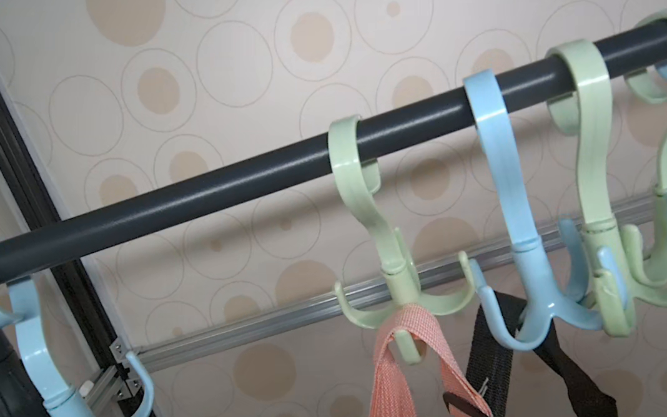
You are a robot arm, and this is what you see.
How far into the scene is the green hook at [405, 296], counting from the camera?
1: 238 mm
2: 344 mm
1

between pixel [564, 129] and pixel [15, 230] which is further from camera
1: pixel [15, 230]
2: pixel [564, 129]
1

dist the green hook at [405, 296] to pixel [624, 279]?
1: 47 mm
2: 10 mm
3: 104 mm
4: 22 mm
3

Tell me the distance from the viewpoint to pixel [63, 136].
1: 126 mm
2: 591 mm
3: 273 mm
4: 58 mm
2

Determine whether pixel [74, 210] or pixel [554, 308] is closer to the camera.
1: pixel [74, 210]
2: pixel [554, 308]
2

Determine whether pixel [624, 279] is located at a distance greater than 500 mm from the camera.
1: No
2: Yes
1

